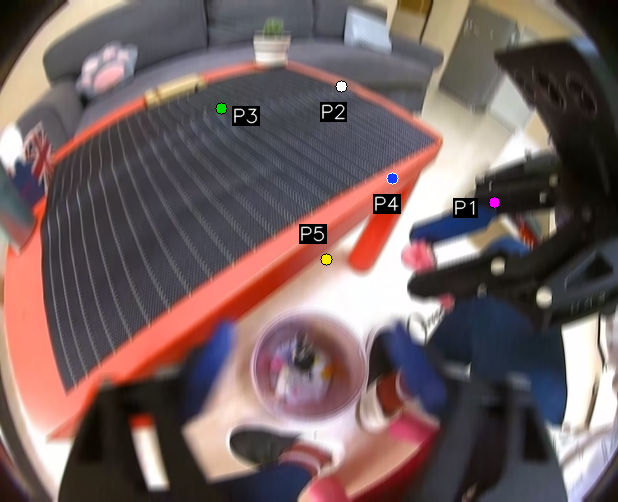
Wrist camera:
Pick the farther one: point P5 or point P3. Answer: point P5
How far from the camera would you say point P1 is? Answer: 11.2 centimeters
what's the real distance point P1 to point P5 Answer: 63.1 centimeters
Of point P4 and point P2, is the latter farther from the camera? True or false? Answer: true
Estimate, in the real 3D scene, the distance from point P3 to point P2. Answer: 25.9 centimeters
